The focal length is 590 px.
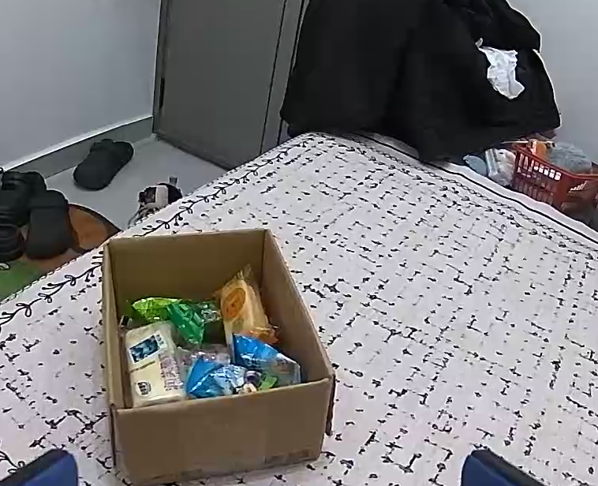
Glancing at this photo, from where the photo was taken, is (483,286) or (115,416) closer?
(115,416)

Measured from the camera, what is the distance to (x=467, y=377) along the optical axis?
543 millimetres

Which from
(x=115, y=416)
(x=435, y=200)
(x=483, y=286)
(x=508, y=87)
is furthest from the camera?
(x=508, y=87)

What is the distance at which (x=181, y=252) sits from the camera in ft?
1.730

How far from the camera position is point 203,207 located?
72.9 cm

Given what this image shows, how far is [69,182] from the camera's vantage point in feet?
5.351

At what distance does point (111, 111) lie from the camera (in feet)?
5.817

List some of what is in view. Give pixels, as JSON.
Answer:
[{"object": "cardboard box", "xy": [216, 387]}]

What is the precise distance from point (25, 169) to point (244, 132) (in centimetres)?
66.0

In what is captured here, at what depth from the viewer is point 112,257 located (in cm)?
51.0

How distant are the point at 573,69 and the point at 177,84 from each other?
121.8 centimetres

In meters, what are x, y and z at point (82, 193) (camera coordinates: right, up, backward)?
(-0.616, 0.152, -1.601)

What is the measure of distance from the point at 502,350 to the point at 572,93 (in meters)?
0.864

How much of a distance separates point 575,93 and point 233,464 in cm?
115.3

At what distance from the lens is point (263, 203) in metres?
0.765

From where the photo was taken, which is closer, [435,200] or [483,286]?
[483,286]

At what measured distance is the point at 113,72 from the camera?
67.49 inches

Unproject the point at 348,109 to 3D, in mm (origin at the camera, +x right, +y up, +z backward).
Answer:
(80, 218, -937)
